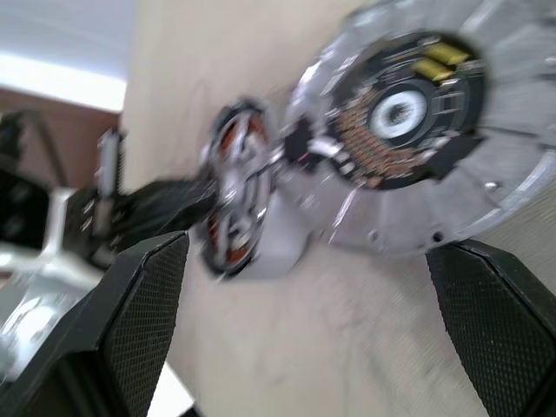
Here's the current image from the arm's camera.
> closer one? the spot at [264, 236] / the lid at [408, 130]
Should be the lid at [408, 130].
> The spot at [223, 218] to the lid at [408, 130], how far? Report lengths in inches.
I get 4.1 in.
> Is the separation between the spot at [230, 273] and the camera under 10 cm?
no
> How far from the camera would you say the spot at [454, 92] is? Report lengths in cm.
Its depth is about 8.7 cm.
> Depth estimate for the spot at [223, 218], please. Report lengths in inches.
Close to 6.9 in.
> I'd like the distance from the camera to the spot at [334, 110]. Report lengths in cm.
Close to 11.8 cm.
